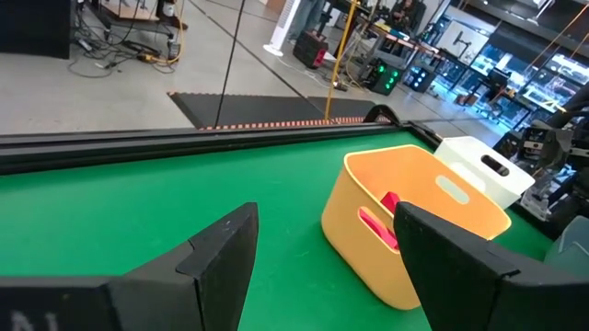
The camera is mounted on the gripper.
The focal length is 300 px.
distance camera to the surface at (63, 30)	5.9 ft.
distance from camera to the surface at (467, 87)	15.7 ft.
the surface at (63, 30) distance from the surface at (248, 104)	4.1 ft.
